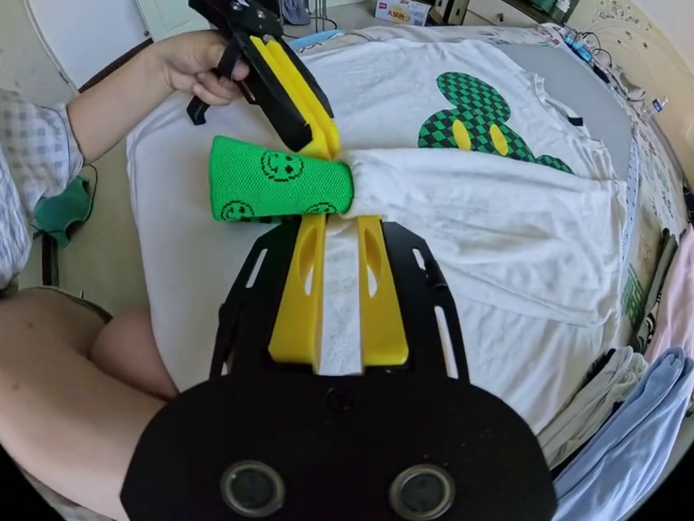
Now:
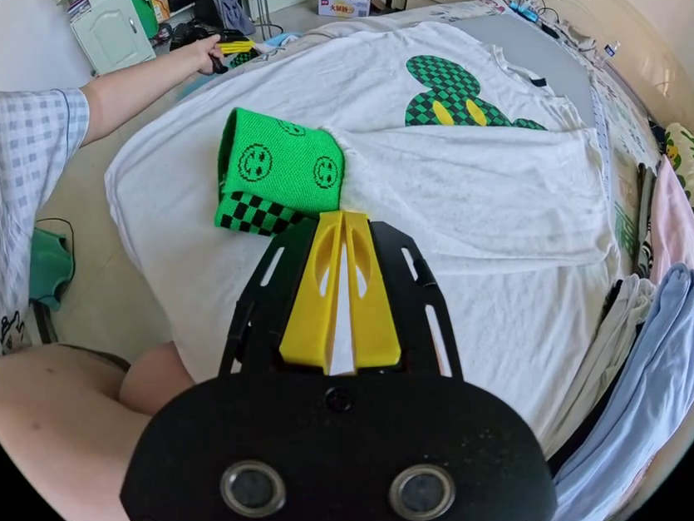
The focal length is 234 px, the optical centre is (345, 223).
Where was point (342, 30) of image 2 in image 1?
[381, 34]
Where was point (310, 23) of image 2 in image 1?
[362, 24]
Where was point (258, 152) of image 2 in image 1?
moved
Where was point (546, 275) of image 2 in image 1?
[531, 326]
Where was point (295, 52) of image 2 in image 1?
[329, 48]
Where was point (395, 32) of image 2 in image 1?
[435, 44]
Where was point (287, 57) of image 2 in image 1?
[320, 52]
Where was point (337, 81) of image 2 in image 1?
[360, 84]
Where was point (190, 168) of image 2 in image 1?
[202, 144]
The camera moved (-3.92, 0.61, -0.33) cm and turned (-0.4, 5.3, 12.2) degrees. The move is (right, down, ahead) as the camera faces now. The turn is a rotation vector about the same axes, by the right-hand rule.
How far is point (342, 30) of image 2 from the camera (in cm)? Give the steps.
Match in image 1: (381, 34)
Lens distortion: too large to triangulate
Depth ≈ 43.3 cm
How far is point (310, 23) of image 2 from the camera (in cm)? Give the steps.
Match in image 1: (362, 24)
Lens distortion: too large to triangulate
Depth ≈ 147.9 cm
